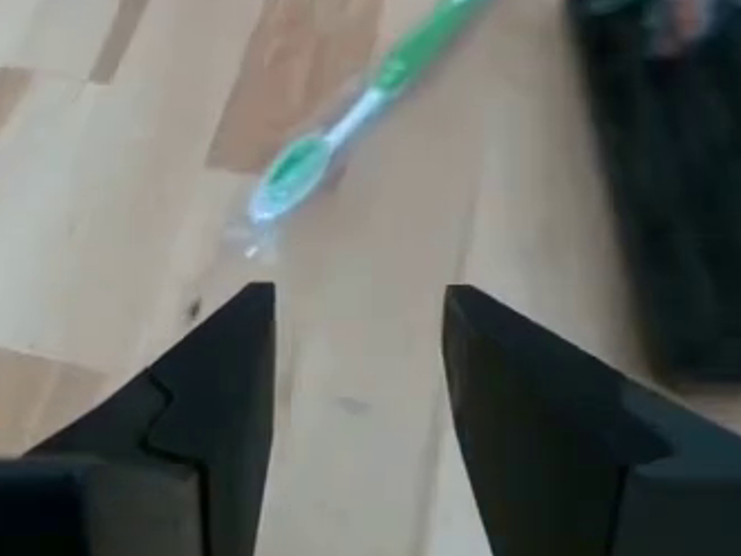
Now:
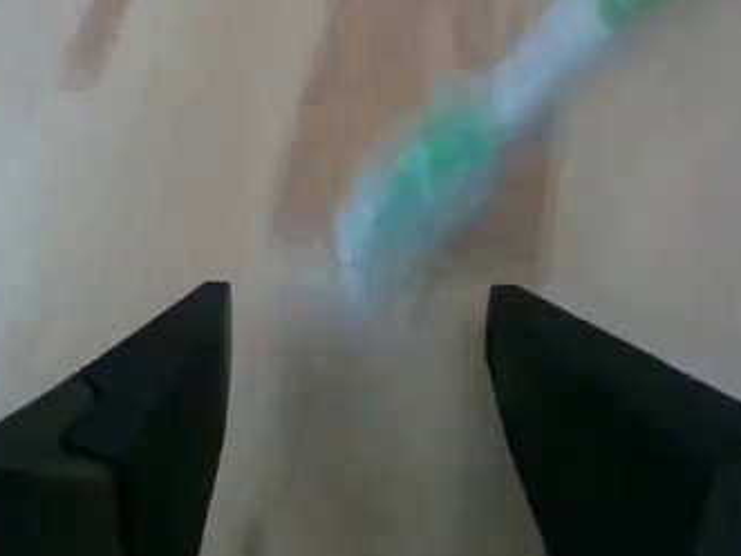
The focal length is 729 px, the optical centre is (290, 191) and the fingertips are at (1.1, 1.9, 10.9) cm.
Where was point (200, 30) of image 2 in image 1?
[172, 57]
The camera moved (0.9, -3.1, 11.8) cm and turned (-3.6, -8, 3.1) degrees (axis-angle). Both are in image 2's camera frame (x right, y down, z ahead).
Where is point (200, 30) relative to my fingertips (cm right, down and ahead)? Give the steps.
Match in image 1: (172, 57)
Lens distortion: small
Without the rotation = (172, 57) rotated by (3.6, 8, -3.1) degrees = (266, 15)
Disparity in x = 266 - 200 = 66 px
Pixels from centre = 266 - 290 = -24 px
Depth = (focal length · move right - pixels from centre · move ahead) / disparity = (729 · 0.9 - (-24) · 11.8) / 66 = (656.1 - (-283.2)) / 66 = 939.3 / 66 = 14.2 cm
Right of the camera = (x - centre x) · depth / focal length = (200 - 290) · 14.2 / 729 = -1.8 cm
Down from the camera = (y - centre y) · depth / focal length = (30 - 191) · 14.2 / 729 = -3.1 cm
From the fingertips = (right, down, depth) - fingertips = (-1.8, -3.1, 14.2) - (1.1, 1.9, 10.9) = (-2.9, -5.0, 3.3) cm
Between the fingers? no
